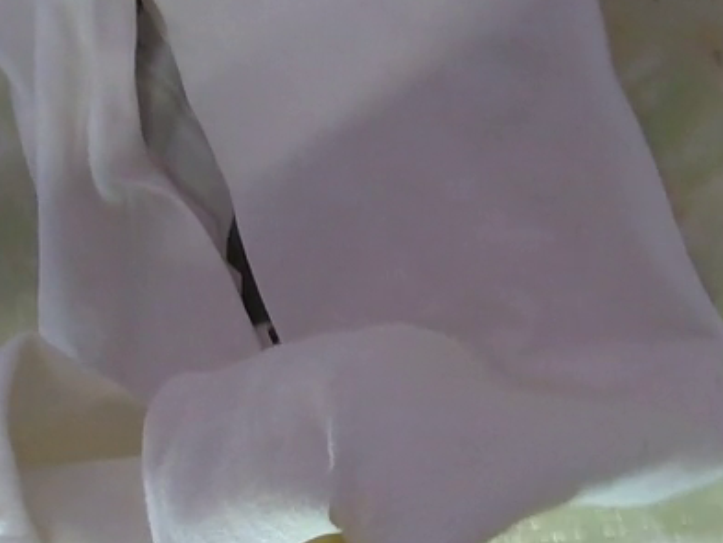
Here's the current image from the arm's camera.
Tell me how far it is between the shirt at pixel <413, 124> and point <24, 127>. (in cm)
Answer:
18.0
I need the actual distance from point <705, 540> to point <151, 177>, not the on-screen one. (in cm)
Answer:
22.3
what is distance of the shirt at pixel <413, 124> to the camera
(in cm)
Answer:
22.3
